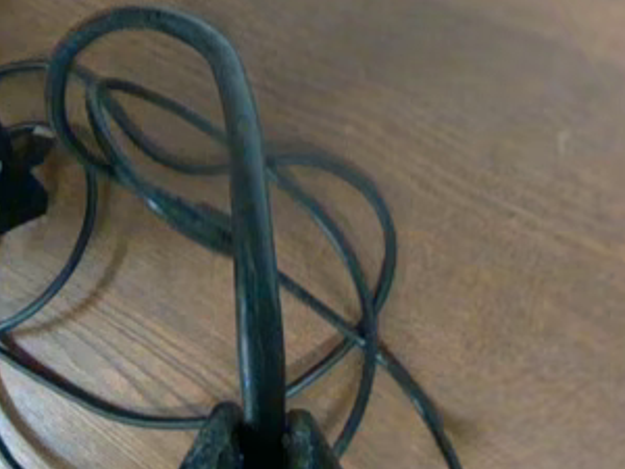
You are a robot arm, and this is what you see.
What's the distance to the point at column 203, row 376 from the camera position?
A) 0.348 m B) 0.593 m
A
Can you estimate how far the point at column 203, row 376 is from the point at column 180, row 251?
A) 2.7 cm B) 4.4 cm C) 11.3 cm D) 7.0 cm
D
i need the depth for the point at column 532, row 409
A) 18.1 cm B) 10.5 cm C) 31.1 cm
C
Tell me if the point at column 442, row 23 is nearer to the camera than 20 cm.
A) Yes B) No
B
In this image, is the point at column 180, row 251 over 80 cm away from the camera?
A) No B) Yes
A
